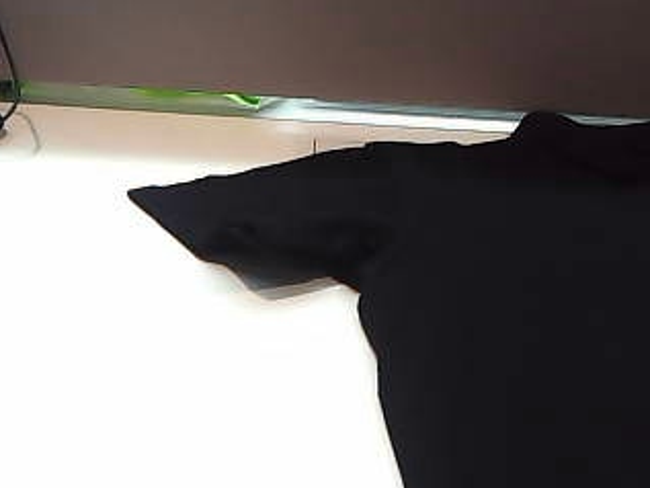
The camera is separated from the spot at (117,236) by 0.548 m.
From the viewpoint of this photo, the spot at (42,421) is 0.389 m away.
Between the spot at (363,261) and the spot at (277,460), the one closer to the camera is the spot at (277,460).
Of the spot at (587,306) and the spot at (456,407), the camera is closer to the spot at (456,407).
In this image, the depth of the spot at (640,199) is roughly 0.639 m.
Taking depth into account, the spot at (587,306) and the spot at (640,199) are 0.168 m apart.
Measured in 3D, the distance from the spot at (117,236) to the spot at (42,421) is 0.178 m.
